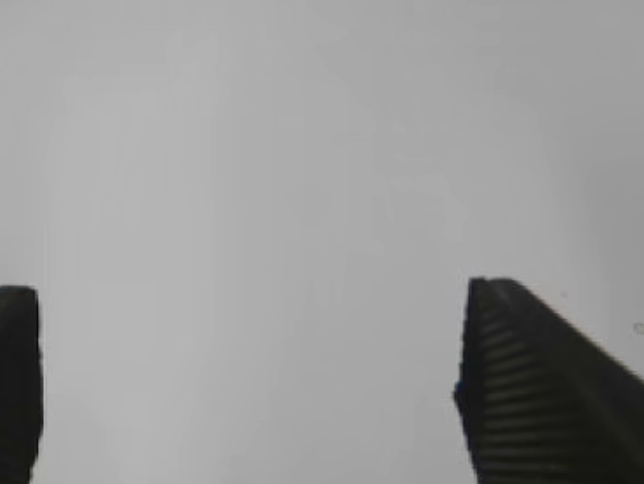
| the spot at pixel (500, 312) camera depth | 4.3 in |
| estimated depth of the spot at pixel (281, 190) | 16.7 in |
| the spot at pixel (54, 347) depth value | 14.5 in |
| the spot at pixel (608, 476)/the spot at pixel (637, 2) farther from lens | The spot at pixel (637, 2) |
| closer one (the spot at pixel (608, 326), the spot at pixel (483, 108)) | The spot at pixel (608, 326) |
